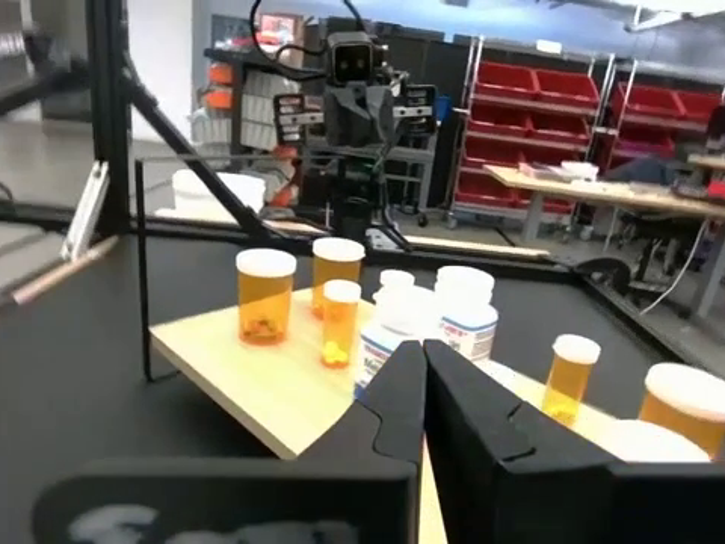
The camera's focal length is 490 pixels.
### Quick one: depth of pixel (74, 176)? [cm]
359 cm

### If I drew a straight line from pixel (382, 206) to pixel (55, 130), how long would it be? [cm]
464 cm

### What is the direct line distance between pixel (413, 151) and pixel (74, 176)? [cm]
273 cm

